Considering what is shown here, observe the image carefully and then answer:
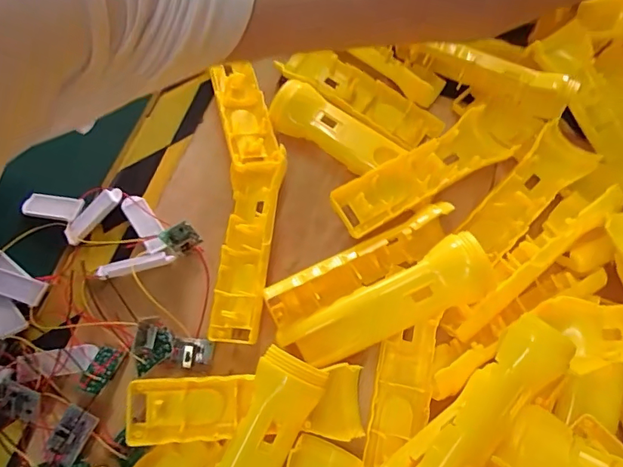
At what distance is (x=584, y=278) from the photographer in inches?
13.41

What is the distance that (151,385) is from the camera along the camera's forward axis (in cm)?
30.9

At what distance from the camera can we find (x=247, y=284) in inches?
13.80

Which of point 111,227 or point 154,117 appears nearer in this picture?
point 111,227

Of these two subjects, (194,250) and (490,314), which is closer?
(490,314)

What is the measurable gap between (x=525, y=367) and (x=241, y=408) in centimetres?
19.0

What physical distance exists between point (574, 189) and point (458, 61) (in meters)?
0.149

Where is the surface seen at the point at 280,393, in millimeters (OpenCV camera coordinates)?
(-21, 107, 299)

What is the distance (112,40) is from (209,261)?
204 millimetres

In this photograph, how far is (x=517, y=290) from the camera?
332 mm

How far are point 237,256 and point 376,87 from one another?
0.667 ft

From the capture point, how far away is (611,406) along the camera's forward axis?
13.03 inches

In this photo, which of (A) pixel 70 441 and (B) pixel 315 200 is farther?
(B) pixel 315 200

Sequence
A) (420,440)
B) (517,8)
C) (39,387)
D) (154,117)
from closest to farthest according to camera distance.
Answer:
(517,8), (420,440), (39,387), (154,117)

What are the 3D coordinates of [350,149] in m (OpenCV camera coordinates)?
(0.034, -0.073, 0.390)

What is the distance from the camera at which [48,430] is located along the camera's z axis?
0.322m

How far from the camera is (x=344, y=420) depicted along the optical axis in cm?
32.2

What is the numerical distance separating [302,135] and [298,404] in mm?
227

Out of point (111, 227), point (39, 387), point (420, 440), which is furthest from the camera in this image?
point (111, 227)

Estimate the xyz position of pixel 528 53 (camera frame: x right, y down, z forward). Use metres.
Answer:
(0.199, -0.165, 0.410)

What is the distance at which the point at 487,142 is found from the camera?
0.404 m

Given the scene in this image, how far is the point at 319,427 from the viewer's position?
1.035 ft

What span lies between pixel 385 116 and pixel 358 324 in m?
0.204
